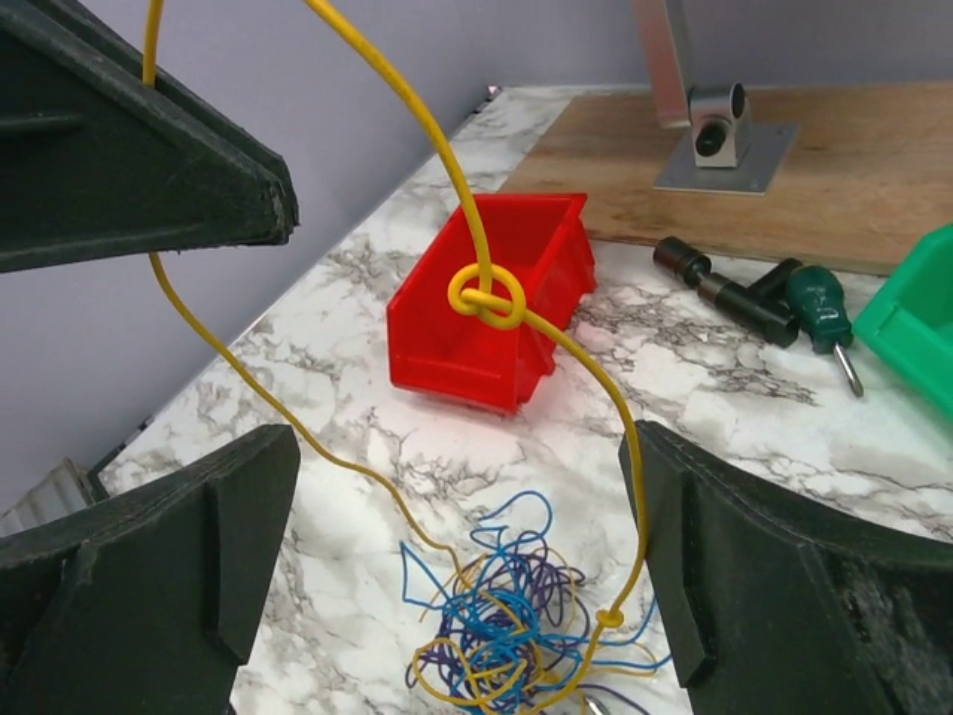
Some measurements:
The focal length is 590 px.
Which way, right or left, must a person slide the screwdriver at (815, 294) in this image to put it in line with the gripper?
Left.

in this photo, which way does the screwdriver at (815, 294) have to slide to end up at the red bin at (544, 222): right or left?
Left.

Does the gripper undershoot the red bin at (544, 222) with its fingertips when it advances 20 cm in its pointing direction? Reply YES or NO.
YES.

